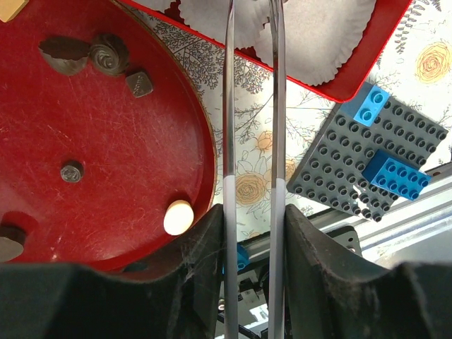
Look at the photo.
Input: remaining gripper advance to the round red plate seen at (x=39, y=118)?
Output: 10.8 cm
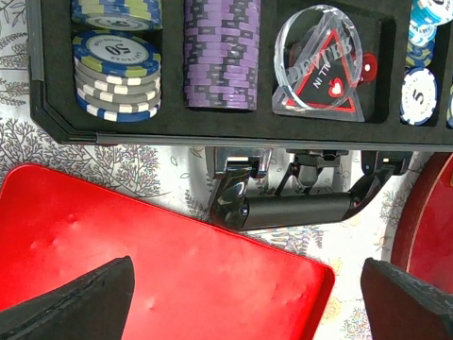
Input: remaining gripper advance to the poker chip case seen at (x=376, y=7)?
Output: 18.1 cm
